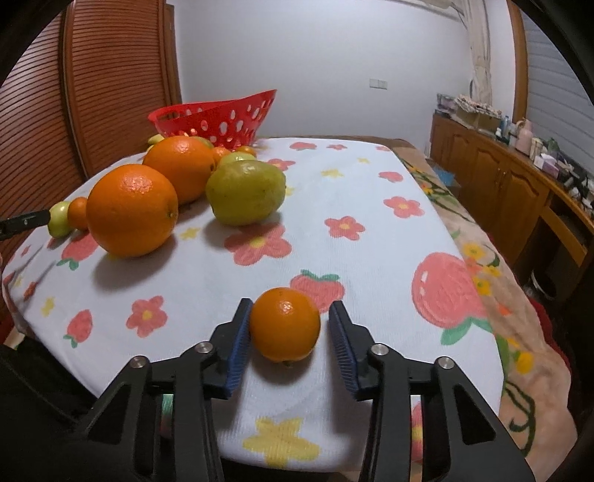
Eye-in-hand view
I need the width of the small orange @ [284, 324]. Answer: 33 mm
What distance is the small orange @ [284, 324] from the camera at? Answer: 94 mm
